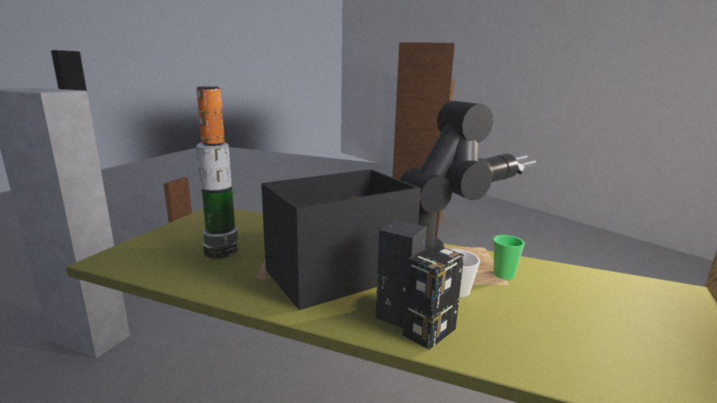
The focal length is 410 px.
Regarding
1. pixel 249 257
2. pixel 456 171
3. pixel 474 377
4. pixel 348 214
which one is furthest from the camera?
pixel 249 257

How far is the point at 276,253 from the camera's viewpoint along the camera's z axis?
0.91 meters

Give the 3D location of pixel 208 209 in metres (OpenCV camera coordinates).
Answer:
(-0.371, 0.019, 1.012)

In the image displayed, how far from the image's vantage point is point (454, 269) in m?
0.72

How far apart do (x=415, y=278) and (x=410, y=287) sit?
24mm

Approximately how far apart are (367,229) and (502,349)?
345 mm

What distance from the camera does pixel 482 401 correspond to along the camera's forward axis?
1.66 meters

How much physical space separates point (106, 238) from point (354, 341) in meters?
1.53

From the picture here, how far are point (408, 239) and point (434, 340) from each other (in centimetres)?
18.7

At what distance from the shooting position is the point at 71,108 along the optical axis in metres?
1.59

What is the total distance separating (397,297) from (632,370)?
410 millimetres

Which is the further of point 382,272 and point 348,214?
point 348,214

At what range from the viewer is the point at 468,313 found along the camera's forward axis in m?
0.84

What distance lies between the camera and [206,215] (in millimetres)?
1023

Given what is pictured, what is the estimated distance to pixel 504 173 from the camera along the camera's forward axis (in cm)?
107.0

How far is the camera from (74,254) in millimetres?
1678

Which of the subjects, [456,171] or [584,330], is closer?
[584,330]

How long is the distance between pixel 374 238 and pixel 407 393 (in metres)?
1.08

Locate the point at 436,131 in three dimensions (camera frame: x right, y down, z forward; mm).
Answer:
(533, -478, 2796)

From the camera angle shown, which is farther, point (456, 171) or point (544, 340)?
point (456, 171)

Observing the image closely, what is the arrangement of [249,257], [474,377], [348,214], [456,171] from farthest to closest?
[249,257]
[456,171]
[348,214]
[474,377]

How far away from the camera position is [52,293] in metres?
1.81

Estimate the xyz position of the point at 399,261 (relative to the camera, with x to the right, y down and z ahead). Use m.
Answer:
(0.075, 0.109, 0.750)
